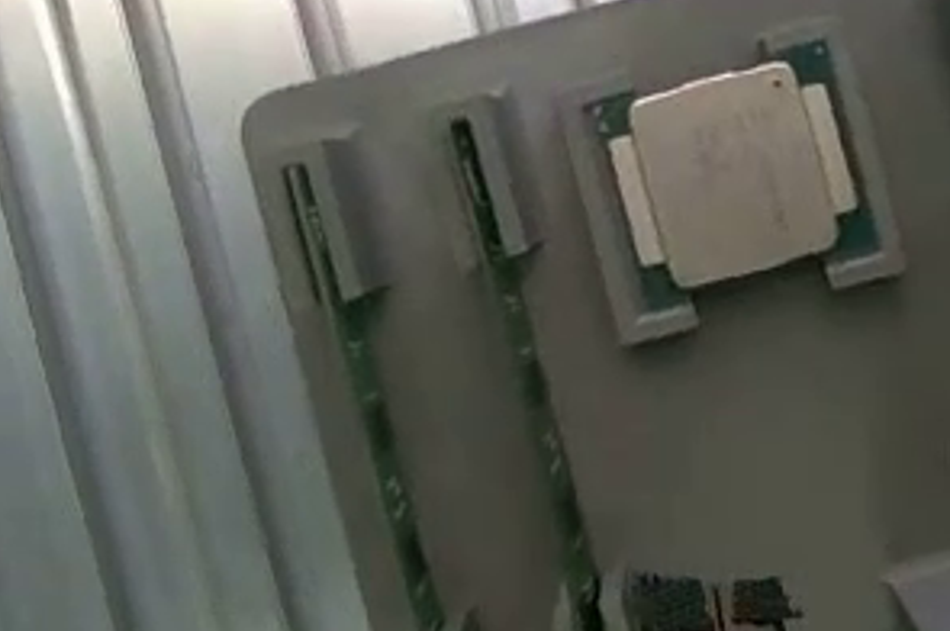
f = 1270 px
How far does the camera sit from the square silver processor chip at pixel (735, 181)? 0.273 metres, roughly.
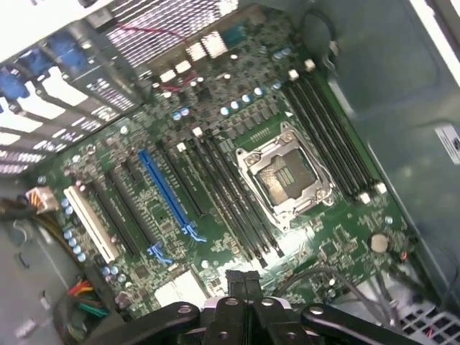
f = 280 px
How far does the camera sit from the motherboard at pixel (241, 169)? 0.299 metres, roughly.
